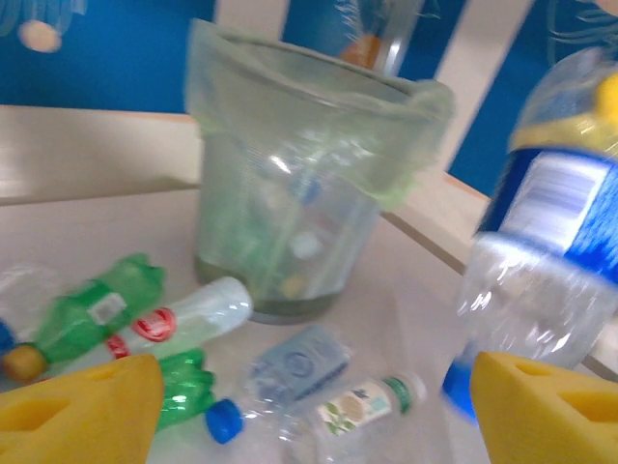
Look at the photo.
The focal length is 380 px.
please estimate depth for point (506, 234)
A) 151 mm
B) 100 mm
A) 151 mm

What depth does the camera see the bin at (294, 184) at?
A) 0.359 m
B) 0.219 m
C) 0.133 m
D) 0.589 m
A) 0.359 m

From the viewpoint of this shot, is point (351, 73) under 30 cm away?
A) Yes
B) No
B) No

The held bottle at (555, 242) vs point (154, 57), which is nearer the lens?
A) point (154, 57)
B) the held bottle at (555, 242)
B) the held bottle at (555, 242)

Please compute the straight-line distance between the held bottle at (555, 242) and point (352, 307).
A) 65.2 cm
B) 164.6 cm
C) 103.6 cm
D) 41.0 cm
D) 41.0 cm

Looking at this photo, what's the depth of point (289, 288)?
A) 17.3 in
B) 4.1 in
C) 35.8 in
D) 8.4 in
A) 17.3 in

